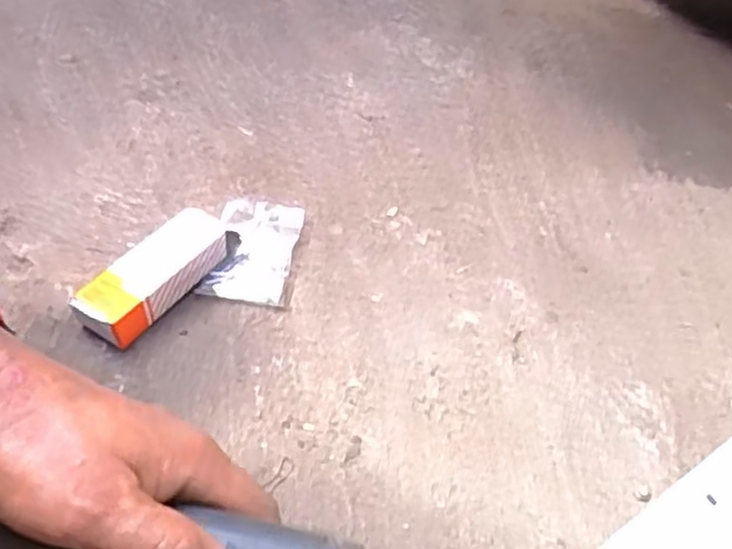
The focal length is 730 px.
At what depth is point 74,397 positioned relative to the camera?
0.270m

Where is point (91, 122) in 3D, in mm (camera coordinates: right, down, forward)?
(-300, -166, 801)

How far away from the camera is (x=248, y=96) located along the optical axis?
0.848 meters

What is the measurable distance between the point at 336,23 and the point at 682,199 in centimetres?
52.7

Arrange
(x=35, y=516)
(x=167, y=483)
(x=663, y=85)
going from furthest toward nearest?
(x=663, y=85), (x=167, y=483), (x=35, y=516)

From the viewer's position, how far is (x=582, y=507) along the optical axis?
1.679 ft

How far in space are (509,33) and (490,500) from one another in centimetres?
69.3

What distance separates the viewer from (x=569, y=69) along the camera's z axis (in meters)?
0.926

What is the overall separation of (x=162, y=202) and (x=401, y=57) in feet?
1.290

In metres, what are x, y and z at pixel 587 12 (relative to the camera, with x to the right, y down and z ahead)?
(0.315, -0.374, 1.026)

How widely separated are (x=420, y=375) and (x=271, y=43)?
1.884 ft

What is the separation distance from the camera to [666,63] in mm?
968

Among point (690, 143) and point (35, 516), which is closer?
point (35, 516)

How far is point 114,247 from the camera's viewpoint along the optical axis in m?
0.662

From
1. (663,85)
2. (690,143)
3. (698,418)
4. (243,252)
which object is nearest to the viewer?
(698,418)

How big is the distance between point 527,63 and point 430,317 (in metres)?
0.464

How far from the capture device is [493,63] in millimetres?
934

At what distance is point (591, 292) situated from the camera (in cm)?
66.1

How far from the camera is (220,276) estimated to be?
0.633 meters

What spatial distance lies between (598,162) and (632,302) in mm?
212

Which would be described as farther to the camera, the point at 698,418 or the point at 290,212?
the point at 290,212

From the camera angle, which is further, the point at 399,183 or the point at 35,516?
the point at 399,183

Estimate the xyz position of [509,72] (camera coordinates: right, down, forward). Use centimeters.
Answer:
(18.2, -25.6, 91.8)
